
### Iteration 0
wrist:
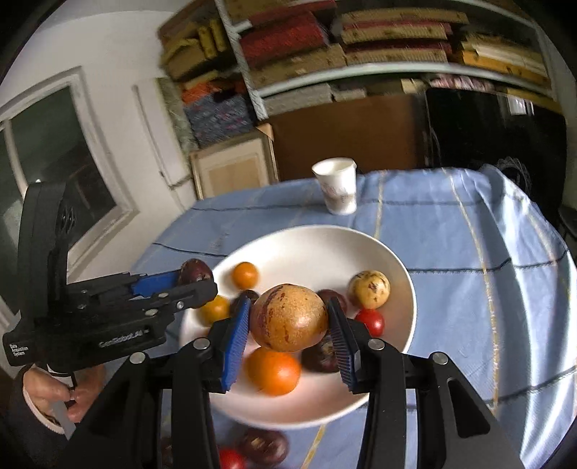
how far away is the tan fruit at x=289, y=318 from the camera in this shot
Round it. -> About 11 centimeters
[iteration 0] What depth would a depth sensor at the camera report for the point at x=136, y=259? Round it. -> About 115 centimeters
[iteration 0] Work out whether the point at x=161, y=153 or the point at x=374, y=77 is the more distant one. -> The point at x=161, y=153

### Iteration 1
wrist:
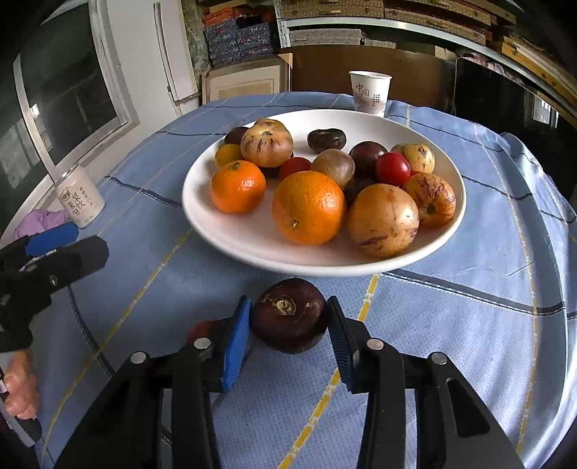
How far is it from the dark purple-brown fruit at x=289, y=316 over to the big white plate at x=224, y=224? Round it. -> About 9 centimeters
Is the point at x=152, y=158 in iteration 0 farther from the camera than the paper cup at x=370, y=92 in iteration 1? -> Yes
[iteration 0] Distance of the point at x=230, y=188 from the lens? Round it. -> About 138 centimeters
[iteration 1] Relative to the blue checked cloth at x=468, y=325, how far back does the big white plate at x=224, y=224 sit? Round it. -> About 6 centimeters
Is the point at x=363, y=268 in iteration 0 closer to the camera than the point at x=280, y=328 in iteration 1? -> No
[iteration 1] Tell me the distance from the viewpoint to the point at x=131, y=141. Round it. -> About 95 centimeters
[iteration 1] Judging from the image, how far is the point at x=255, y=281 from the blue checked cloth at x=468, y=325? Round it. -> About 15 centimeters
